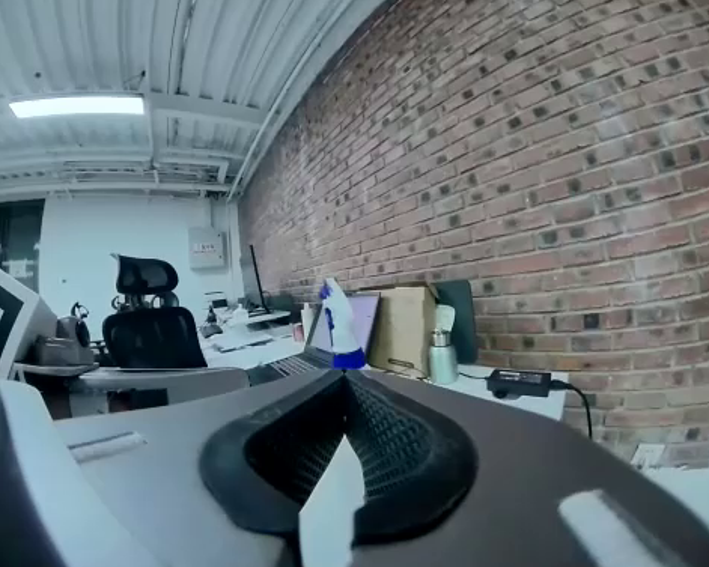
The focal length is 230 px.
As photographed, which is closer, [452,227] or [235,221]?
[452,227]

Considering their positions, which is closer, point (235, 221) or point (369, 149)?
point (369, 149)

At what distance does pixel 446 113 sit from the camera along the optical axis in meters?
0.626

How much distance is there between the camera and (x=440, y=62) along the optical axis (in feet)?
1.902

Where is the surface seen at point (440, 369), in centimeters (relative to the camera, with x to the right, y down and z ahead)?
(20.6, 21.0, 53.0)

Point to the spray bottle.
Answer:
(336, 321)

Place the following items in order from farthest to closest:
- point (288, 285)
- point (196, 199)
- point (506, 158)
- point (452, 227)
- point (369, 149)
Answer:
1. point (196, 199)
2. point (288, 285)
3. point (369, 149)
4. point (452, 227)
5. point (506, 158)

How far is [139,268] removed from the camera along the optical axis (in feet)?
2.207

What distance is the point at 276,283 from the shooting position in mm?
1996

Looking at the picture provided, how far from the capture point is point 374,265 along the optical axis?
1007 millimetres

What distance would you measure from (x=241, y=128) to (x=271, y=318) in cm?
199.6

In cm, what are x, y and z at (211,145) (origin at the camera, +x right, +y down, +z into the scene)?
(-162.0, -151.5, 201.2)

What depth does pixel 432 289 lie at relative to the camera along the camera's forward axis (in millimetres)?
612

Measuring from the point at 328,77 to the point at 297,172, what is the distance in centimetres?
67.8

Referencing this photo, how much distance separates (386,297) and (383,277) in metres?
0.293

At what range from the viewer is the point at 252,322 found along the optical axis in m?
1.323

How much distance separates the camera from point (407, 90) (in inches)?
28.14

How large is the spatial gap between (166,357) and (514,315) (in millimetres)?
1270
